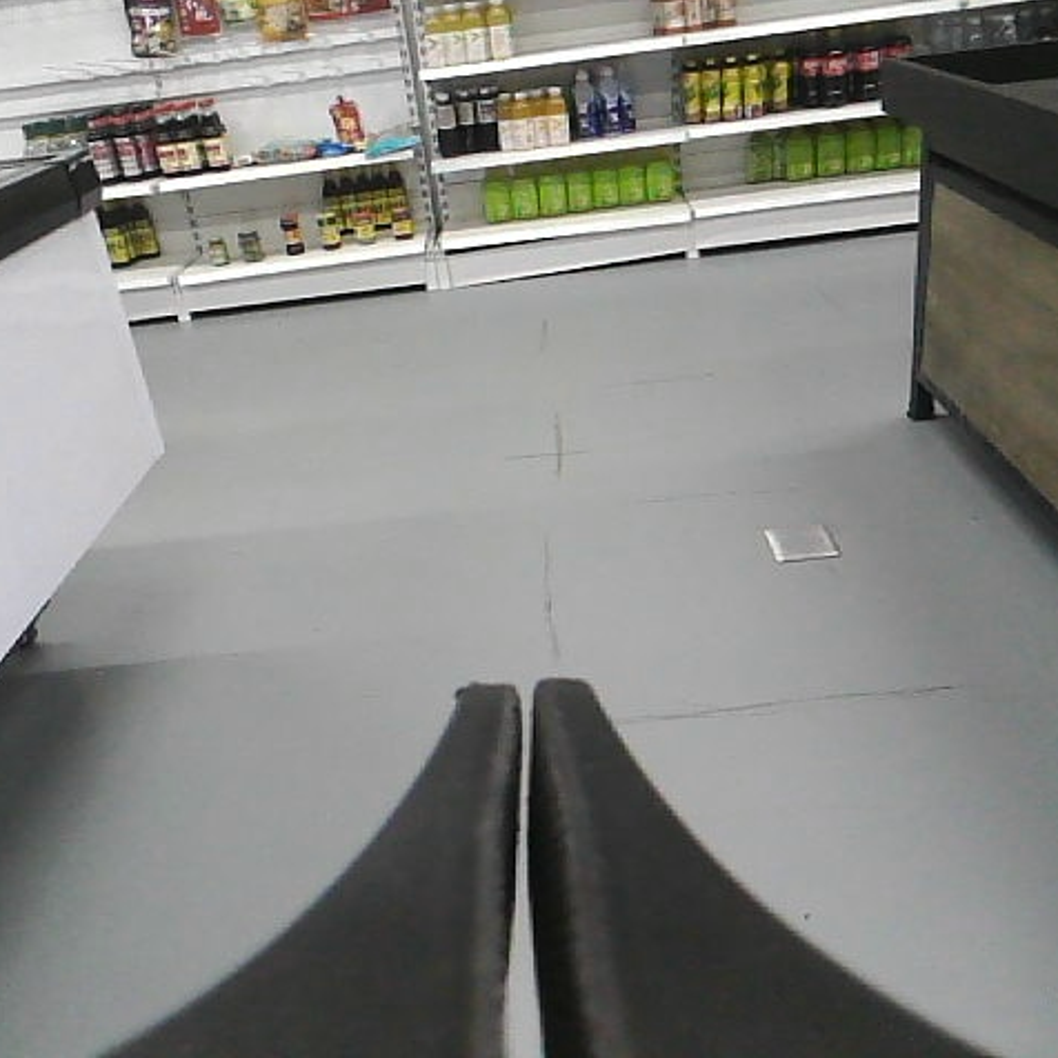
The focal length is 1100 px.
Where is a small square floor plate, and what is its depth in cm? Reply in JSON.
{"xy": [792, 545], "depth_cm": 201.5}
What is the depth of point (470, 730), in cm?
10.4
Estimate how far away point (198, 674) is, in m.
1.88
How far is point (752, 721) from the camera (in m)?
1.59
